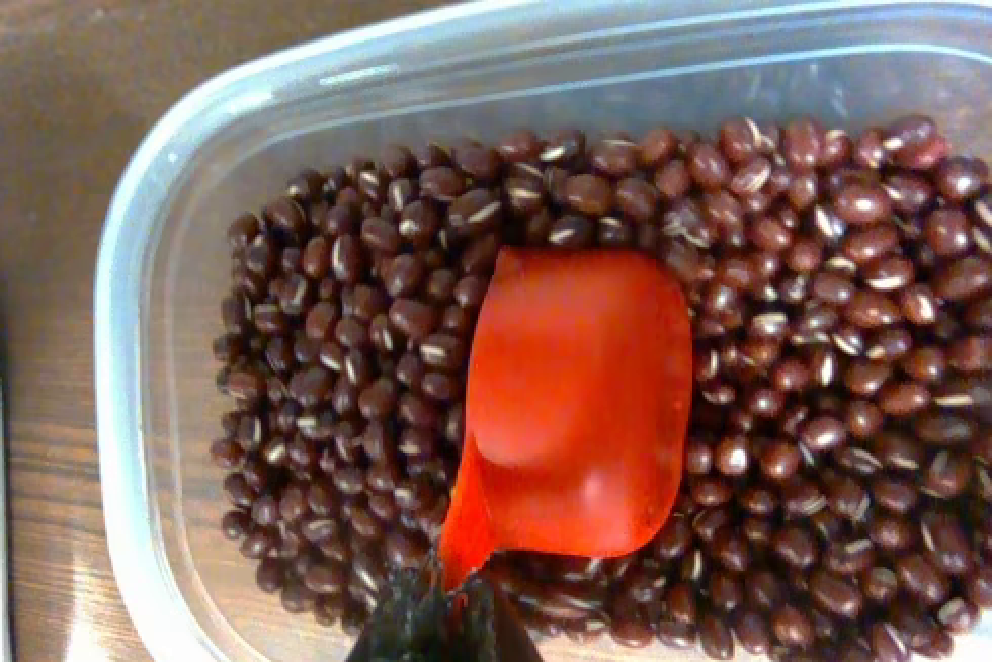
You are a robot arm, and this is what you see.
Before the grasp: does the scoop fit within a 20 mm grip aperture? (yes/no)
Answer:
No
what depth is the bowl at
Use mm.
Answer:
About 155 mm
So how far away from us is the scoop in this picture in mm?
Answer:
About 101 mm
